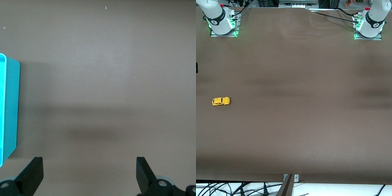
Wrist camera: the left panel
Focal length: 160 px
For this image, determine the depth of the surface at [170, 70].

0.516 meters

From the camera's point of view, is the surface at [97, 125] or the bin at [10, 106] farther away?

the surface at [97, 125]

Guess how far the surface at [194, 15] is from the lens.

0.493 meters

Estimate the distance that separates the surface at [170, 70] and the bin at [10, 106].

0.511 meters

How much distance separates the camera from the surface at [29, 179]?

0.122 meters

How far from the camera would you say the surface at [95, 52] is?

0.500 meters

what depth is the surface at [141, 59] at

0.507 meters

